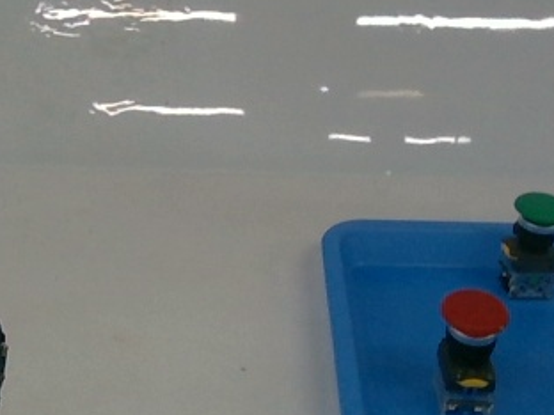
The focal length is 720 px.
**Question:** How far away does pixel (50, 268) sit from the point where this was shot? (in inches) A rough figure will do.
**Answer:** About 23 in

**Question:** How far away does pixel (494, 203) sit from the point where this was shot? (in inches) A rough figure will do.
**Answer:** About 27 in

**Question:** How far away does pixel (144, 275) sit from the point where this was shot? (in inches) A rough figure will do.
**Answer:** About 22 in

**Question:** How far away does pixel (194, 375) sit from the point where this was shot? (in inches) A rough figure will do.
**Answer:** About 19 in

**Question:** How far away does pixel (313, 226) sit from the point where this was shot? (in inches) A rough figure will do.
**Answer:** About 25 in

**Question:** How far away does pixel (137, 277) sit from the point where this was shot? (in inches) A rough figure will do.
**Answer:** About 22 in

